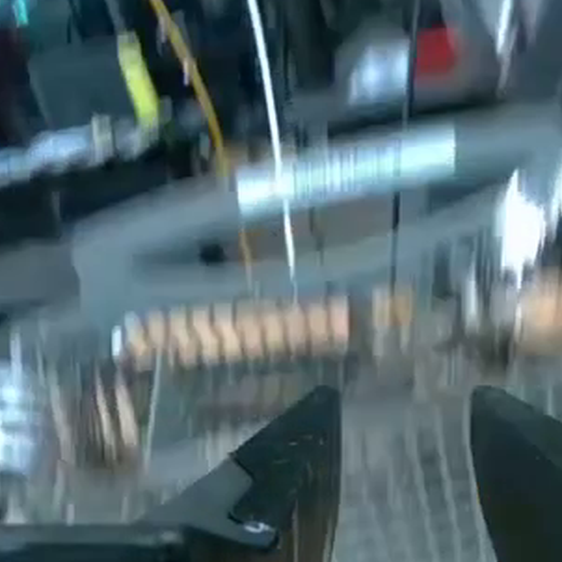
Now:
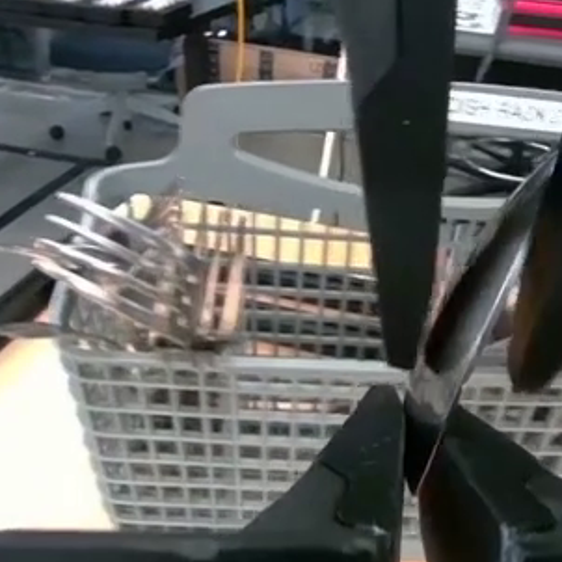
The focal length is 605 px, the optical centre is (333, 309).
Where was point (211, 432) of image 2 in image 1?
hidden
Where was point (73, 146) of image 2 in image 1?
hidden
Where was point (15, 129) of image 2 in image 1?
[49, 289]
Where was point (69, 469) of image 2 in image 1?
out of view
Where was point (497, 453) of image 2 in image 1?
on the gripper
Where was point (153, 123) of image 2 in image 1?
hidden
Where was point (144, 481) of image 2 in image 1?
out of view
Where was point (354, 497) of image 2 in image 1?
on the gripper
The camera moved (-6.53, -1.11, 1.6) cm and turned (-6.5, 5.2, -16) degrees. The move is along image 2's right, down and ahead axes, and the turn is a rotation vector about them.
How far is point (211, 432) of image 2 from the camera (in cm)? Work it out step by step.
Same point in image 1: hidden, so can't triangulate
Estimated depth ≈ 23.7 cm
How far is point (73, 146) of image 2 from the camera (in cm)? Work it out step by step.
Same point in image 1: hidden, so can't triangulate
Estimated depth ≈ 251.1 cm
